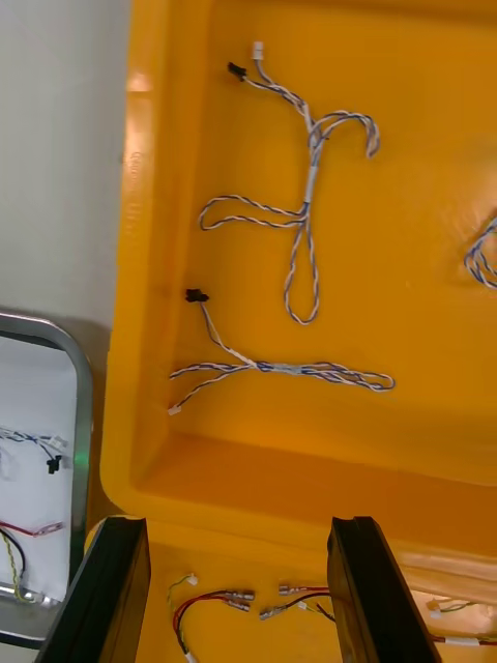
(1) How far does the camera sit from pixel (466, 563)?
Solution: 216 millimetres or so.
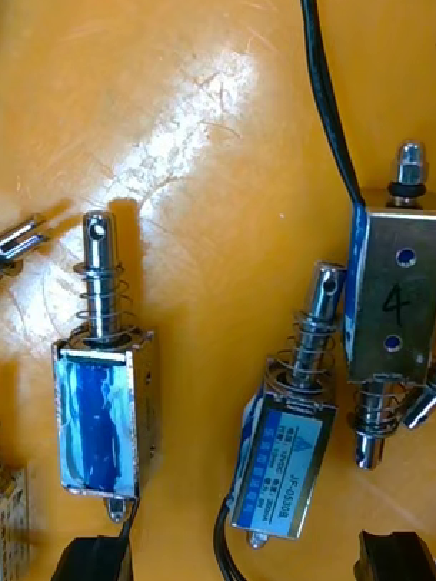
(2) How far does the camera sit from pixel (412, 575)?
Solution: 87 millimetres or so.
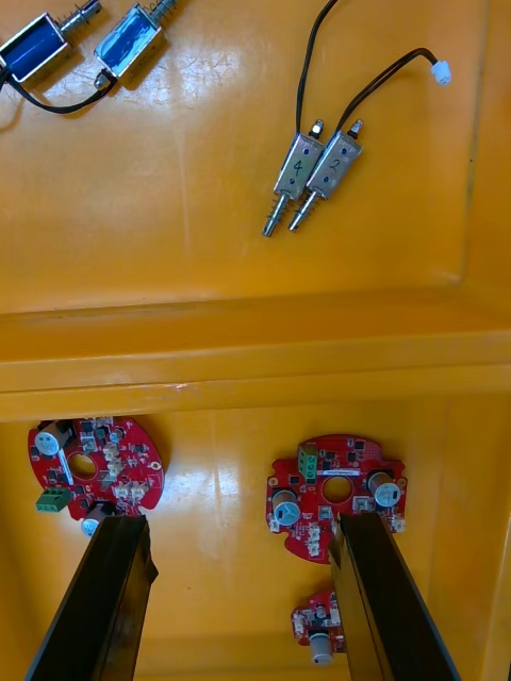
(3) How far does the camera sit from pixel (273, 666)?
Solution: 331 millimetres or so.
